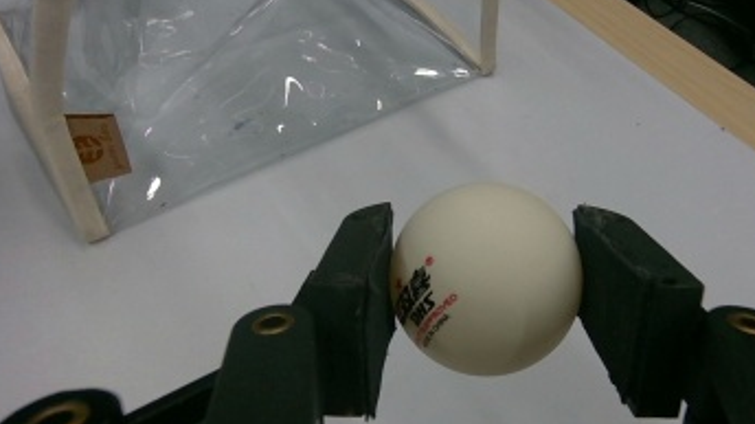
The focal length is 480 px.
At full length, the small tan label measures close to three centimetres.
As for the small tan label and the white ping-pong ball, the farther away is the small tan label.
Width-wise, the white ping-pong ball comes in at three centimetres.
